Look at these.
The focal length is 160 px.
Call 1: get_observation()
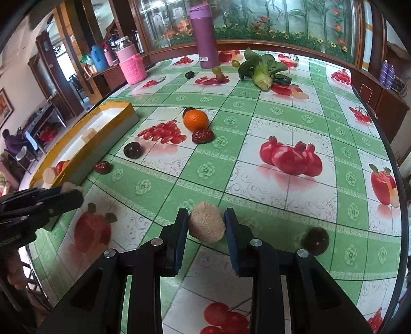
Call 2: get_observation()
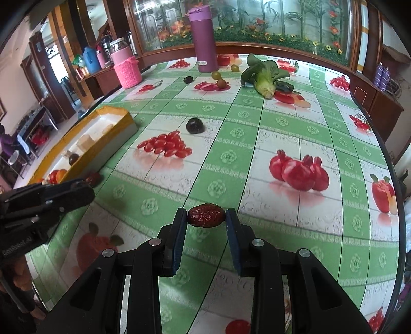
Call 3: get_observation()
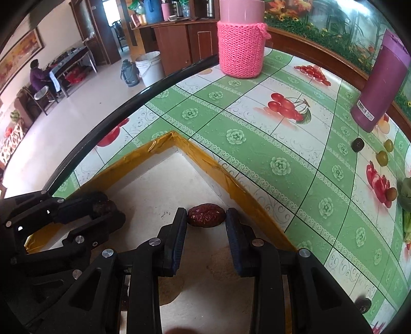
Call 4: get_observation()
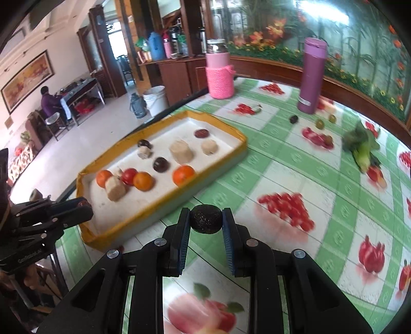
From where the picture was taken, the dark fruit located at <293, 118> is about thirty-two centimetres away.
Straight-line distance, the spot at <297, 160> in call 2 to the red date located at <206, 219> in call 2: fifteen centimetres.
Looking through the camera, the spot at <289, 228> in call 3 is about twelve centimetres away.
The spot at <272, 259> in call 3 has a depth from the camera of six centimetres.
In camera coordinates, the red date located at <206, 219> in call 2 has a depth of eleven centimetres.
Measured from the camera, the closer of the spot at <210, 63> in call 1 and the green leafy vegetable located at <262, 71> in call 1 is the green leafy vegetable located at <262, 71> in call 1.
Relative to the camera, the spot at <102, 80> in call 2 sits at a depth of one hundred twenty centimetres.
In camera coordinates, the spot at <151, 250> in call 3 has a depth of seven centimetres.
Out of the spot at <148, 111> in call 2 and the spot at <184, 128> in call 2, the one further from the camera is the spot at <148, 111> in call 2.
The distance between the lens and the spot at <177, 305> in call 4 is thirteen centimetres.
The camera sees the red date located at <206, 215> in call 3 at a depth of eleven centimetres.
